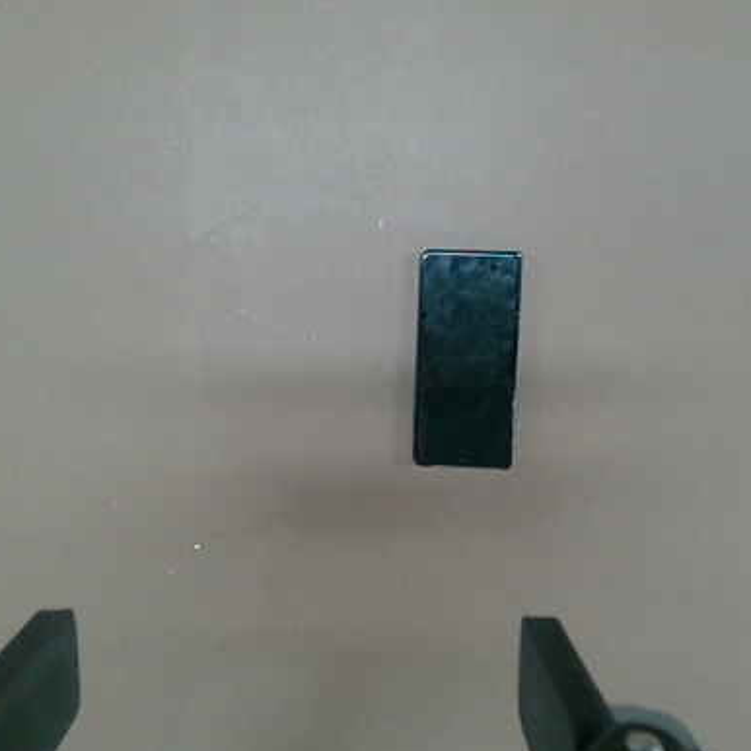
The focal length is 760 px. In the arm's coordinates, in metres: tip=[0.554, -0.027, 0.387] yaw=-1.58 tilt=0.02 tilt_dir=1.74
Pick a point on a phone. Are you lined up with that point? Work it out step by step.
Phone: pixel (469, 288)
Going straight down, the gripper lands at: (348, 376)
Gap right in the image ≈ 0.087 m
Gap up in the image ≈ 0.063 m
Image right, in the arm's axes = (cos(yaw), sin(yaw)) = (cos(-1.58), sin(-1.58)) = (-0.009, -1.000)
Image up, in the arm's axes = (-sin(yaw), cos(yaw)) = (1.000, -0.009)
Move = gap right × image right + gap up × image up = 0.087 × (-0.009, -1.000) + 0.063 × (1.000, -0.009) = (0.062, -0.088) m
Goal = tip + move = (0.554, -0.027) + (0.062, -0.088) = (0.616, -0.115) m
Length of the move = √(0.062² + (-0.088)²) = 0.108 m
Lined up (within 0.02 m)? 0.108 ≥ 0.02, so no
